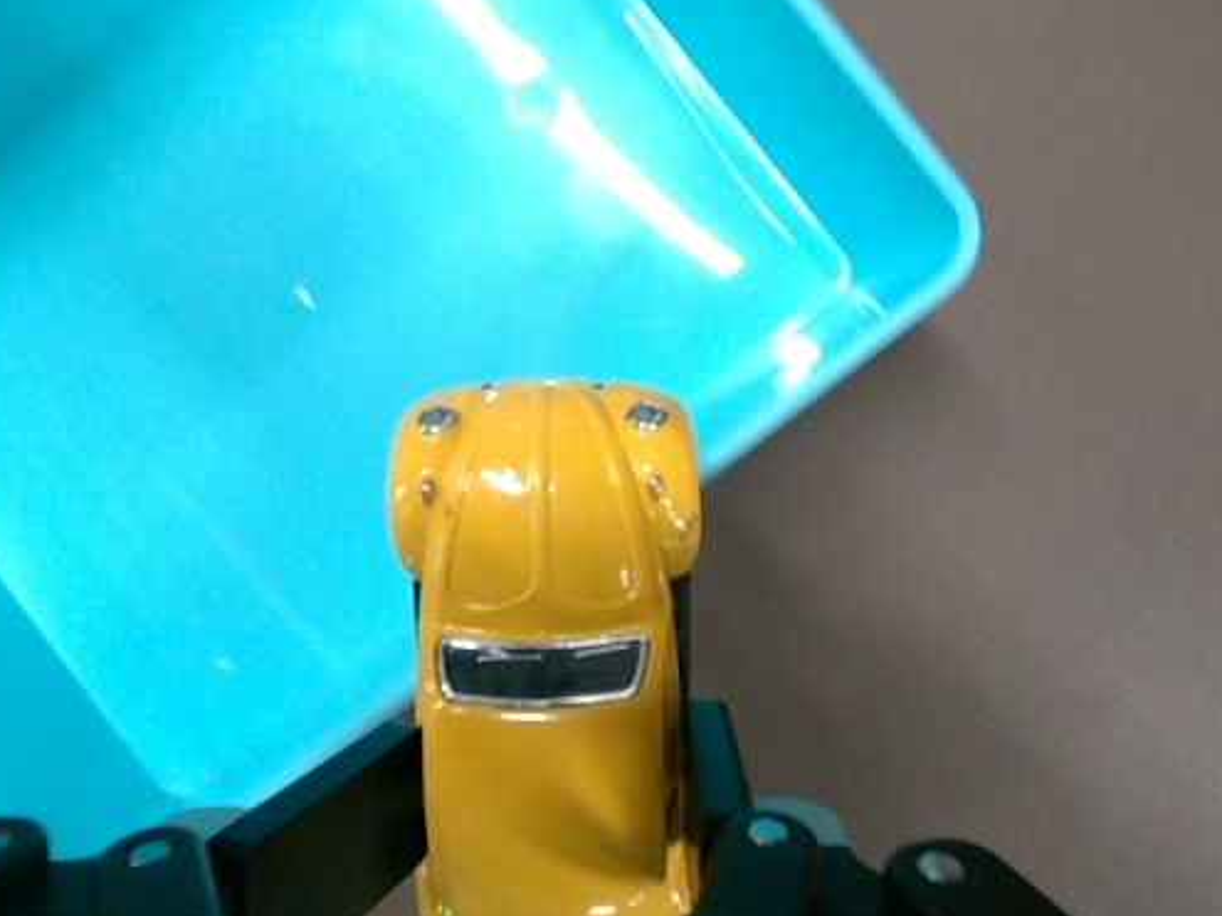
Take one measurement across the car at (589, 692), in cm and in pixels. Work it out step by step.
Actual size ≈ 3.9 cm
Edges: (418, 692), (682, 692)
Size in pixels = 682 - 418 = 264 px
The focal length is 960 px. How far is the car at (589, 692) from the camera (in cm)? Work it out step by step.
Distance = focal length * actual size / size in pixels = 960 * 3.9 / 264 = 14.2 cm
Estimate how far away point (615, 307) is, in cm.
31.3
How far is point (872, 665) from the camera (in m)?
0.31
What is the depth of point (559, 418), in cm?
14.5
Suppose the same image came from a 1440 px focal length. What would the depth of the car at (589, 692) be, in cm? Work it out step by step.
Distance = focal length * actual size / size in pixels = 1440 * 3.9 / 264 = 21.3 cm
